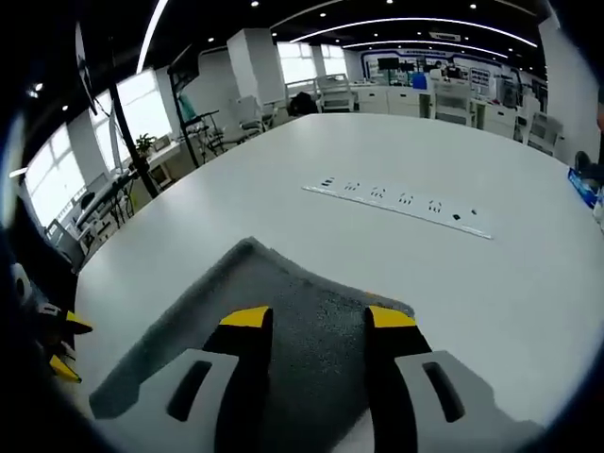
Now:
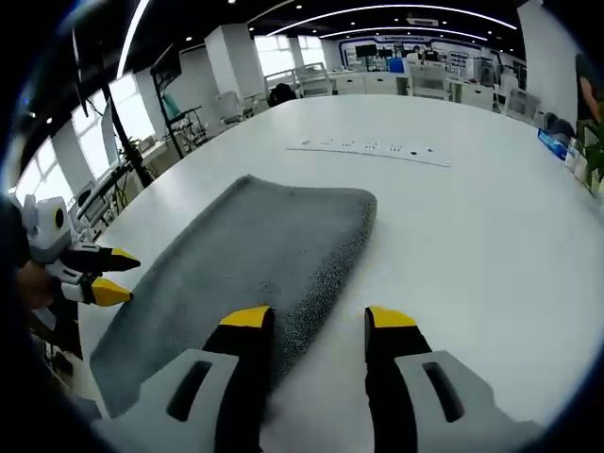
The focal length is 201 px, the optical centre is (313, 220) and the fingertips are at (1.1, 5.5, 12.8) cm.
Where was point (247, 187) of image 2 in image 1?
[250, 258]
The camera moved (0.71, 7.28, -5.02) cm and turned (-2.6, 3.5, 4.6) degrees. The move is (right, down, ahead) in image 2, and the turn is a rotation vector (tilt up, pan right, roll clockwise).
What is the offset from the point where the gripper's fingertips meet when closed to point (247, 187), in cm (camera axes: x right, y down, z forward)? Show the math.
Match in image 1: (250, 258)
Lens distortion: small
Corrected for the turn = (250, 258) rotated by (2.6, -3.5, -4.6) degrees = (240, 255)
Shift in y = 255 - 187 = 68 px
Pixels from centre = 255 - 220 = 35 px
Depth = (focal length · move down - pixels from centre · move ahead) / shift = (201 · 7.28 - 35 · (-5.02)) / 68 = (1463.28 - (-175.7)) / 68 = 1638.98 / 68 = 24.1 cm
Right of the camera ≈ -8.2 cm
Down from the camera ≈ -4.2 cm
Offset = (right, down, depth) - fingertips = (-8.2, -4.2, 24.1) - (1.1, 5.5, 12.8) = (-9.3, -9.7, 11.3) cm
Between the fingers? no
